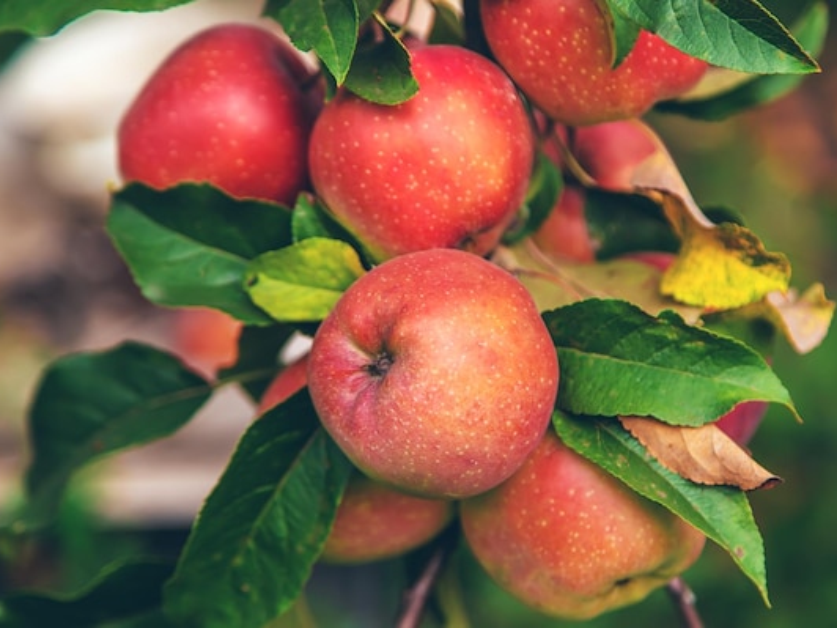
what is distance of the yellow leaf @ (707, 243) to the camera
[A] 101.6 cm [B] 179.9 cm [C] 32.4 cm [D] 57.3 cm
D
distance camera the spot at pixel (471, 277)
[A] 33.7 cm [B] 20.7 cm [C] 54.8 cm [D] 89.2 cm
C
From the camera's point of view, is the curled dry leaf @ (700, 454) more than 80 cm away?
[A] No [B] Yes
A
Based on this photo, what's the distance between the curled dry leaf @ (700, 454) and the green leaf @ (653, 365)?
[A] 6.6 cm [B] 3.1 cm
B
